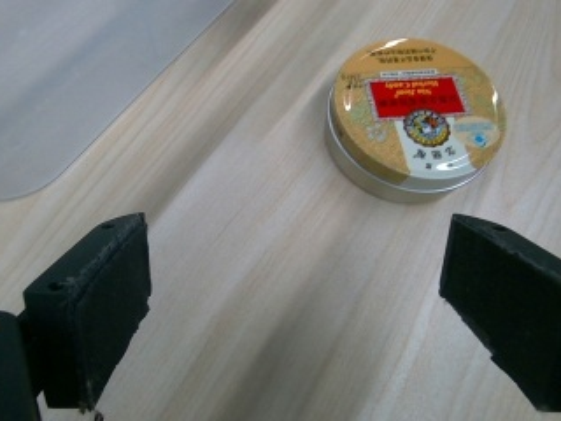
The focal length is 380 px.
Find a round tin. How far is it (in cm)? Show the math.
Location: (416, 114)
Endpoints: (328, 120), (504, 120)
Apparent span = 504 - 328 = 176 px
Real span: about 6.9 cm
Distance from the camera = focal length * real span / apparent span = 380 * 6.9 / 176 = 14.9 cm
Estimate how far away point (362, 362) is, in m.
0.14
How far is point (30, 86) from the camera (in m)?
0.17
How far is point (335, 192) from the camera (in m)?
0.16
